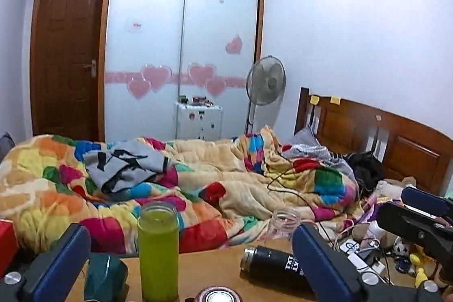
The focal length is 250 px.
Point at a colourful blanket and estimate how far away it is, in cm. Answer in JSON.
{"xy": [220, 188], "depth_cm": 86.9}
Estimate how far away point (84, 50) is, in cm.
244.3
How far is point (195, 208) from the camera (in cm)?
76.7
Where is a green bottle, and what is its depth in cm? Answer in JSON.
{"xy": [156, 221], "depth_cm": 33.5}
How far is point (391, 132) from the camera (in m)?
1.061
